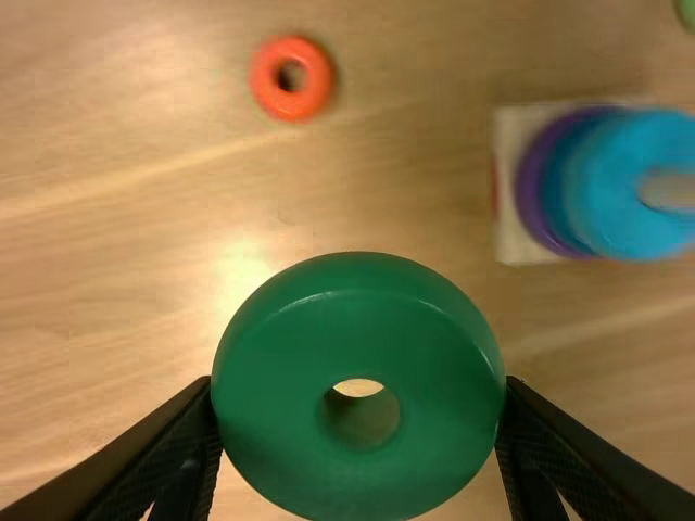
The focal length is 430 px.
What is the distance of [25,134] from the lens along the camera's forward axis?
23.9cm

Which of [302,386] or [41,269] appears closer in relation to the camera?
[302,386]

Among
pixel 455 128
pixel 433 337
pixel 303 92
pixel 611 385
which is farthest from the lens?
pixel 611 385

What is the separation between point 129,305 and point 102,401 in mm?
68

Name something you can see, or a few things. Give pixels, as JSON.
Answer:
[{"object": "dark green ring", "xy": [358, 293]}]

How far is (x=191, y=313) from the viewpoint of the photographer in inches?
10.25

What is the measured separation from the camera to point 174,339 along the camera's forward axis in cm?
26.3

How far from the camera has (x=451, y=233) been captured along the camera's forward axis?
253 millimetres

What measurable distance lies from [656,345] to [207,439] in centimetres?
29.5

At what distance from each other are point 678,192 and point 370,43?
0.539 feet

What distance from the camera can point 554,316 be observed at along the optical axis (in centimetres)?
26.3

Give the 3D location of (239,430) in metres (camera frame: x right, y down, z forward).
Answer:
(-0.021, 0.032, 0.078)

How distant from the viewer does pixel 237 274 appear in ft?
0.84

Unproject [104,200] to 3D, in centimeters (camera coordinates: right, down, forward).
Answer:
(-14.4, -3.4, 24.7)

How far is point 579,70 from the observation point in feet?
0.78

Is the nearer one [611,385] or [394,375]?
[394,375]

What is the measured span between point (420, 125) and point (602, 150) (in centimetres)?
10.0

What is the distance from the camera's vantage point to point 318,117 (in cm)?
23.9
